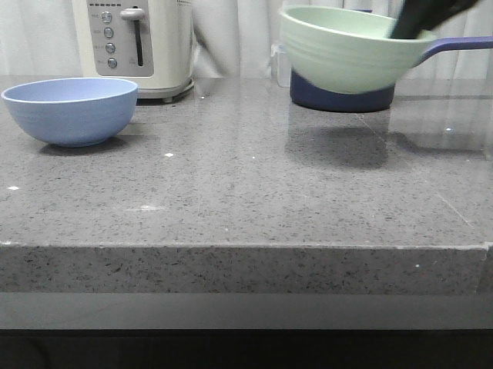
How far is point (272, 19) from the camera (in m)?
0.834
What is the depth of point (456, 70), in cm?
82.2
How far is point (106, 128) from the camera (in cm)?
38.9
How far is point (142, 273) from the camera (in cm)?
25.2
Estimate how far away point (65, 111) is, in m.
0.356
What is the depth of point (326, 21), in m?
0.398
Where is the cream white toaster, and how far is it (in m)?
(147, 44), 0.544 m
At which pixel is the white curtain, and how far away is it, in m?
(38, 38), 0.799 m
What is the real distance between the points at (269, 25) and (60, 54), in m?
0.454
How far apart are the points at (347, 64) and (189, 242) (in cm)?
18.8
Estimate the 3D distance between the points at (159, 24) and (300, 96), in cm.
22.7
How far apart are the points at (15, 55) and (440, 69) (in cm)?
93.2
